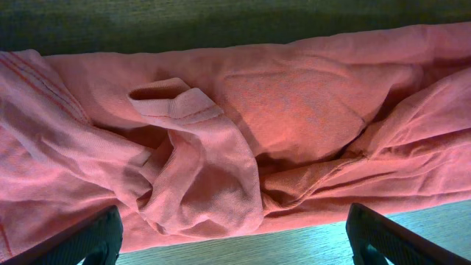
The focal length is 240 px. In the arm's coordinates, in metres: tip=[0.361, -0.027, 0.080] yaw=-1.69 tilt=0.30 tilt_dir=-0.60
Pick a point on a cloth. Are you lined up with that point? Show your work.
Cloth: pixel (234, 140)
Going straight down, the gripper lands at: (221, 168)
Gap right in the picture ~ 0.007 m
Gap up in the picture ~ 0.021 m
Picture right, in the arm's axes = (cos(yaw), sin(yaw)) = (cos(-1.69), sin(-1.69)) = (-0.119, -0.993)
Picture up, in the arm's axes = (-sin(yaw), cos(yaw)) = (0.993, -0.119)
Move = gap right * picture right + gap up * picture up = 0.007 * (-0.119, -0.993) + 0.021 * (0.993, -0.119) = (0.020, -0.009) m
New position = tip + move = (0.361, -0.027) + (0.020, -0.009) = (0.381, -0.036) m
Length of the move = sqrt(0.020**2 + (-0.009)**2) = 0.022 m
Lined up (within 0.02 m)? 0.022 >= 0.02, so no
